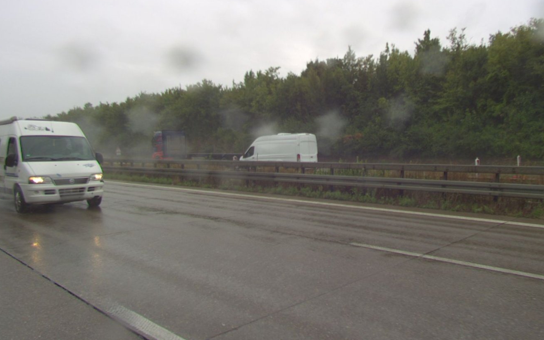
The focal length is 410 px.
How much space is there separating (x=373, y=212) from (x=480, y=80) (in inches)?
1191

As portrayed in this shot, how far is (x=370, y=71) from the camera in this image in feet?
143

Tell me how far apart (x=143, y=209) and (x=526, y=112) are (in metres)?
31.8

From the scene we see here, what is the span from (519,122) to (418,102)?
9.17 meters

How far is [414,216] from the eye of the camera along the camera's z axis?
9.73 m

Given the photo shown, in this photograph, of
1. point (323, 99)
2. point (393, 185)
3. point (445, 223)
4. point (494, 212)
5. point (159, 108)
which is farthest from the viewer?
point (159, 108)

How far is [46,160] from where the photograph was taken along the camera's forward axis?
506 inches

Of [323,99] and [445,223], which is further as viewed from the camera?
[323,99]

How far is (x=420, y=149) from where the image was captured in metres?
36.2

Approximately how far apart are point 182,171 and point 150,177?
9.29 feet

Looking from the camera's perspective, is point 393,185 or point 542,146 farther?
point 542,146

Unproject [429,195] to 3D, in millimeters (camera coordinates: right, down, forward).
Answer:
(4669, 725, 11896)

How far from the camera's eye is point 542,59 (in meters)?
31.1

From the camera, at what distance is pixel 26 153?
14.9 meters

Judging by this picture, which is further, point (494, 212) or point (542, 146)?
point (542, 146)

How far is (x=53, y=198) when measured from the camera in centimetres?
1255

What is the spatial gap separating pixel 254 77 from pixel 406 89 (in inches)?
1305

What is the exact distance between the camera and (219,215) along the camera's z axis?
10420mm

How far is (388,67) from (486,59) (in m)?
11.1

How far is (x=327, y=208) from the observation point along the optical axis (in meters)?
11.4

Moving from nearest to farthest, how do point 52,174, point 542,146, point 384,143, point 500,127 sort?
point 52,174, point 542,146, point 500,127, point 384,143

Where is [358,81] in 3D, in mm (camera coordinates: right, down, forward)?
(10100, -10009, 46804)

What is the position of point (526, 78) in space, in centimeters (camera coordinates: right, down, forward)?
(2204, -766, 3364)
